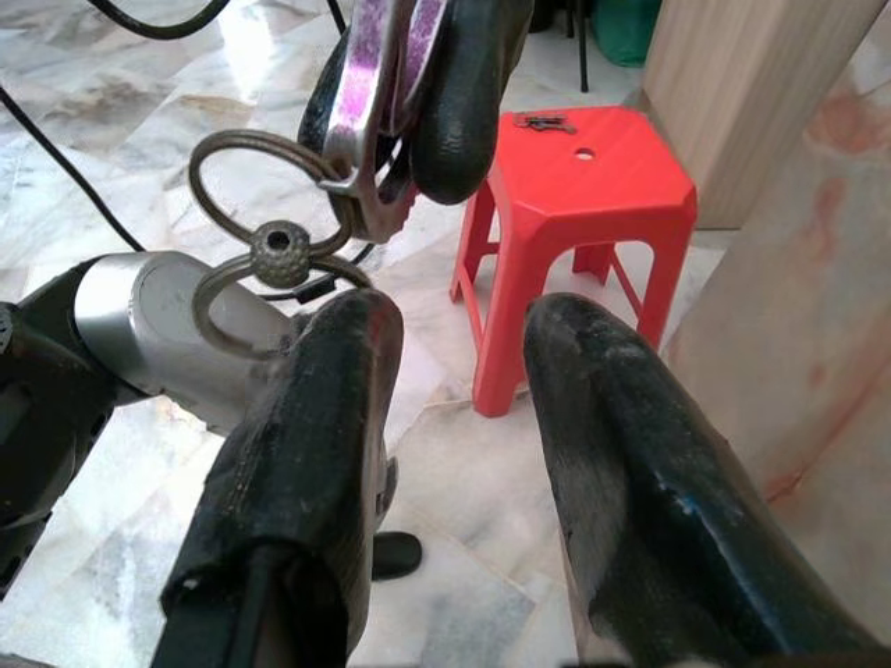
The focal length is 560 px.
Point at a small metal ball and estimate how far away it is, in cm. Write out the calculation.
Location: (280, 242)
Edge pixels: (280, 221), (280, 288)
Apparent span = 288 − 221 = 67 px
True span ≈ 1.1 cm
Distance = focal length × true span ÷ apparent span = 560 × 1.1 ÷ 67 = 9.2 cm
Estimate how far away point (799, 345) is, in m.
0.261
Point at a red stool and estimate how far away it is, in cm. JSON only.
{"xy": [599, 187], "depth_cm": 73.1}
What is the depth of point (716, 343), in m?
0.334
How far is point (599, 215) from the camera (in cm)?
70.6
